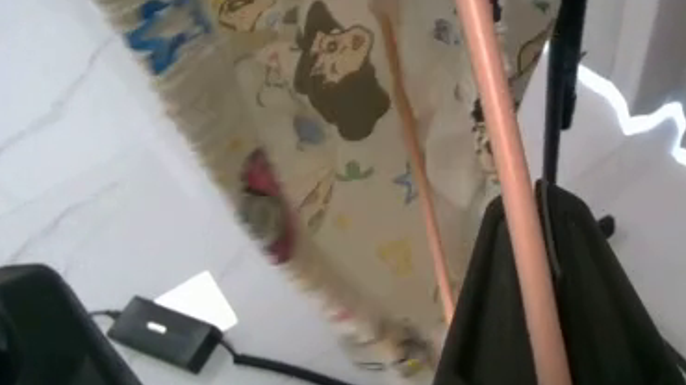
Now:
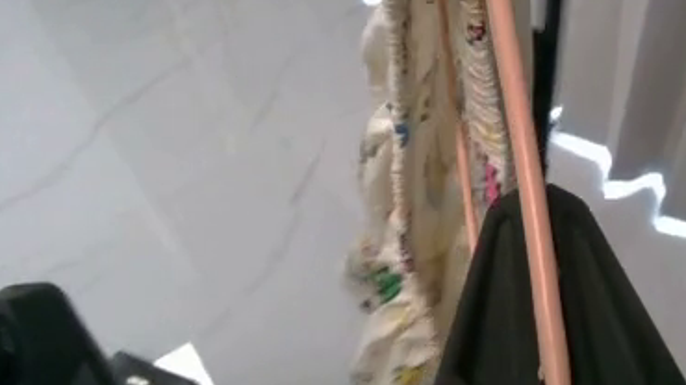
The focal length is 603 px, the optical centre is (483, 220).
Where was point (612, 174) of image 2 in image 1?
[633, 109]
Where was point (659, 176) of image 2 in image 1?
[679, 106]
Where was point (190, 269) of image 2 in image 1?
[200, 209]
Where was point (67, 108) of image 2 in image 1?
[60, 40]
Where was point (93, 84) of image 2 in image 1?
[85, 12]
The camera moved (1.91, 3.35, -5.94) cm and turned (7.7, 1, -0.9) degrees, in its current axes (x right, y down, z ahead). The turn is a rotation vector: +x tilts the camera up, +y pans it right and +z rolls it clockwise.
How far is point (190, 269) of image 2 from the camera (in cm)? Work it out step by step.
Match in image 1: (200, 209)
Lens distortion: small
Corrected for the turn = (200, 209) rotated by (-7.7, -1, 0.9) degrees = (185, 286)
Parallax in y = 286 - 269 = 17 px
Pixels from centre = 286 - 220 = 66 px
Depth = (focal length * move down - pixels from centre * move ahead) / parallax = (603 * 3.35 - 66 * (-5.94)) / 17 = (2020.05 - (-392.04)) / 17 = 2412.09 / 17 = 141.9 cm
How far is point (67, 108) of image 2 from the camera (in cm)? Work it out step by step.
Match in image 1: (60, 40)
Lens distortion: too large to triangulate
Depth by eye ≈ 179.8 cm
